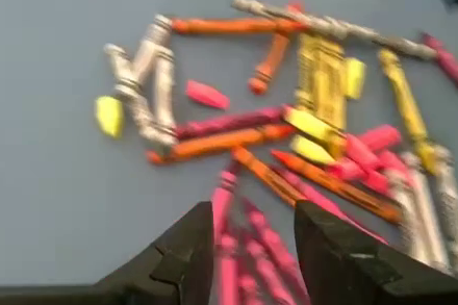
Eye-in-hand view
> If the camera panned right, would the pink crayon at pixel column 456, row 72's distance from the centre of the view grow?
no
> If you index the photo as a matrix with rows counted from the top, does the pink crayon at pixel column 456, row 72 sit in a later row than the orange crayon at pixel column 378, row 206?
no
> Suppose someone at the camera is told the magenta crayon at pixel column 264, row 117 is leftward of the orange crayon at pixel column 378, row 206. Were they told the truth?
yes
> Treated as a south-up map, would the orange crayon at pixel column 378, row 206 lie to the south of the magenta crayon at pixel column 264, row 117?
no
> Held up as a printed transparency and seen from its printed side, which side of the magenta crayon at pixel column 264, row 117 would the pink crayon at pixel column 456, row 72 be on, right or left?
right
